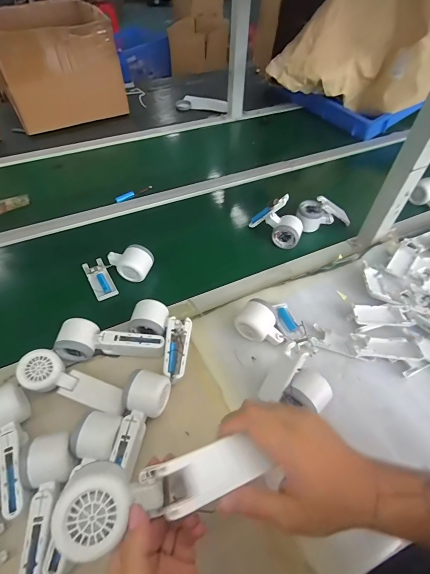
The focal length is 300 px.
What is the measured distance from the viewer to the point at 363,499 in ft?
0.82

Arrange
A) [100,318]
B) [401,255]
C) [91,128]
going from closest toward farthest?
1. [100,318]
2. [401,255]
3. [91,128]

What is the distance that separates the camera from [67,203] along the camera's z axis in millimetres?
991

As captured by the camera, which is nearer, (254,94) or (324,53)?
(324,53)

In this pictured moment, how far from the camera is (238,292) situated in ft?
1.99

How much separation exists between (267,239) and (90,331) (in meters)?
0.45

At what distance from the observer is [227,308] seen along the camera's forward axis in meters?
0.57

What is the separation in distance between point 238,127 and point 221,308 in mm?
827

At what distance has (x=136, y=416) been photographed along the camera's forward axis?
0.42 m

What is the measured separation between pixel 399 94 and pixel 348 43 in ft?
0.69

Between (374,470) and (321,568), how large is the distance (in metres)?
0.19

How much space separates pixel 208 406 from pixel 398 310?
14.95 inches

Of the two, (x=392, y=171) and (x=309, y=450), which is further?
(x=392, y=171)

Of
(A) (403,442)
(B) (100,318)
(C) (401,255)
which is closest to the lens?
(A) (403,442)

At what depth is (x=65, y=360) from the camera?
1.648ft

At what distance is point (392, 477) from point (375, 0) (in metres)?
1.09

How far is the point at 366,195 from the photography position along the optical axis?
42.40 inches

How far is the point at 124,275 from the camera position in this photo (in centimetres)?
59.9

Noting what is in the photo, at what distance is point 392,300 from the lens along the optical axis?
0.56 metres

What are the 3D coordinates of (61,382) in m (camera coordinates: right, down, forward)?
(-0.228, 0.142, 0.455)

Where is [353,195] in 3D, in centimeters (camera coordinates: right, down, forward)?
(50.1, -33.3, 110.5)

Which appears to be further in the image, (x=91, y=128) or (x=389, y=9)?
(x=91, y=128)

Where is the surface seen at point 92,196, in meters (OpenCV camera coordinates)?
(-0.415, -0.308, 1.038)
